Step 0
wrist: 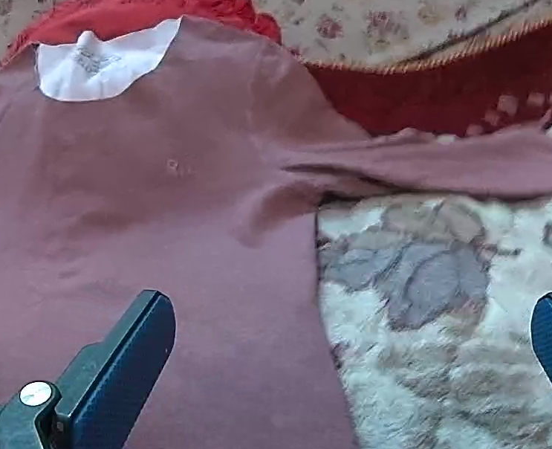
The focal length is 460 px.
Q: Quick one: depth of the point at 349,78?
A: 455 millimeters
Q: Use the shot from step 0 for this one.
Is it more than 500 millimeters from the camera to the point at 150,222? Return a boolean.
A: false
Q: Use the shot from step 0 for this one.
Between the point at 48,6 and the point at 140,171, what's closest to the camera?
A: the point at 140,171
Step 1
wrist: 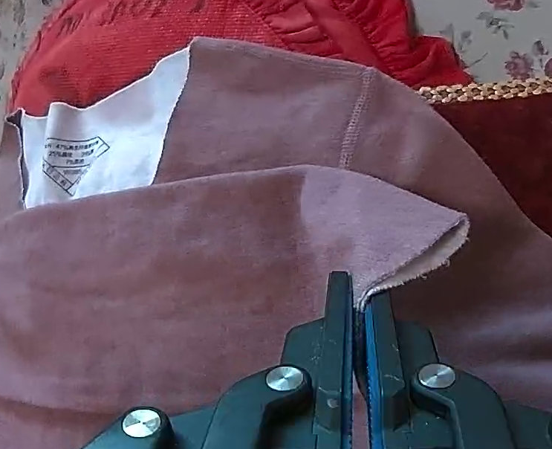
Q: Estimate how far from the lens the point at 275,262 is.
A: 160 millimeters
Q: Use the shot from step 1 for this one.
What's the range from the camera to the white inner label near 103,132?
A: 239 millimeters
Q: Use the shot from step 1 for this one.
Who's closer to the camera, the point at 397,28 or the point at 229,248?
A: the point at 229,248
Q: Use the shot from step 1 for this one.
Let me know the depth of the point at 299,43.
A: 208 millimeters
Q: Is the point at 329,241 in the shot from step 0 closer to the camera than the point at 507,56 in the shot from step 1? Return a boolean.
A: false
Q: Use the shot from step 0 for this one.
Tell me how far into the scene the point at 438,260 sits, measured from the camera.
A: 265 millimeters
